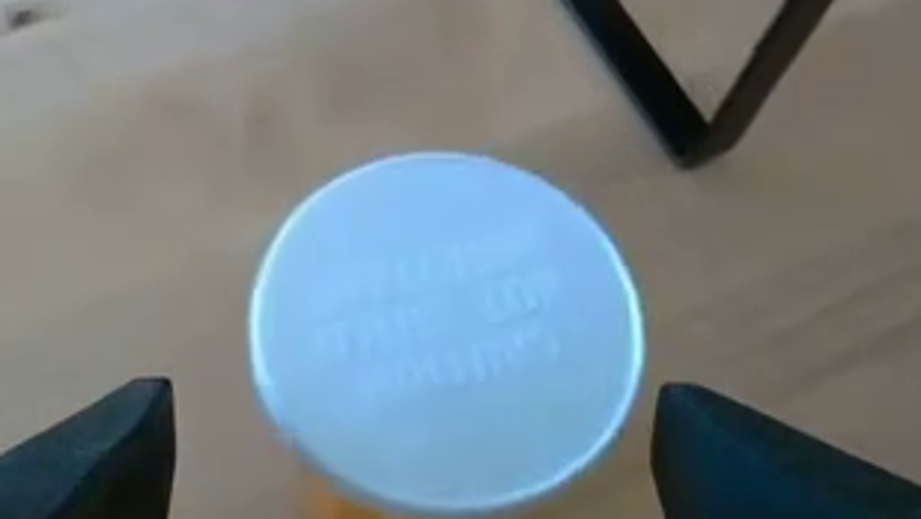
Question: How wide must the gripper open to fit around the white cap? A rough figure will do.
Answer: The white cap has a width of 44 millimetres.

Question: Guess how far the white cap is from the lens. A rough figure will do.
Answer: The camera sees the white cap at a depth of 109 millimetres.

